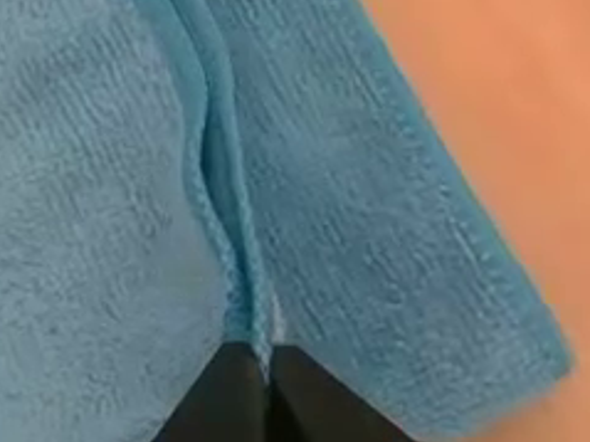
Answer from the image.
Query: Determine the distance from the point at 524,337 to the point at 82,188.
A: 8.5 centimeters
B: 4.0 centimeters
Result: A
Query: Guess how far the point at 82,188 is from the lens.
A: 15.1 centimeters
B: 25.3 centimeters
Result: A
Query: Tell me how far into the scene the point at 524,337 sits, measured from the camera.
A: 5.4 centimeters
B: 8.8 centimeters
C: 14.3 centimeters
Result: C
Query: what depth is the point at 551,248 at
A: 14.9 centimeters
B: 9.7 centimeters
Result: A
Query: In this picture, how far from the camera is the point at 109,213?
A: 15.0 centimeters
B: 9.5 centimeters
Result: A
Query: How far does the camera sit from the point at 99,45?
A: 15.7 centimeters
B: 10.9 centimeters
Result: A
